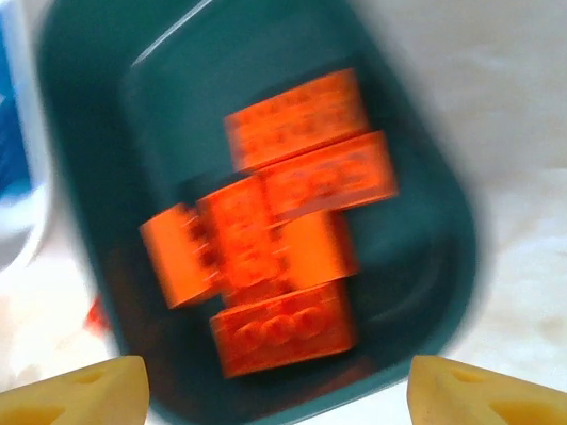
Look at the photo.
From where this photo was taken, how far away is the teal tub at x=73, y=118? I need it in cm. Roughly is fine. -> 23 cm
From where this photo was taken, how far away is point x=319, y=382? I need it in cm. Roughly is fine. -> 19 cm
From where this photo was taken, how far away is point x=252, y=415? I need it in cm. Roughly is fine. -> 18 cm
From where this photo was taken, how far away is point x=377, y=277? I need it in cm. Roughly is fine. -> 21 cm
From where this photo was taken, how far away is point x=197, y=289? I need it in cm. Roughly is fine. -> 21 cm
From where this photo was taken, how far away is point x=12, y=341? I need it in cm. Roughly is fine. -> 31 cm
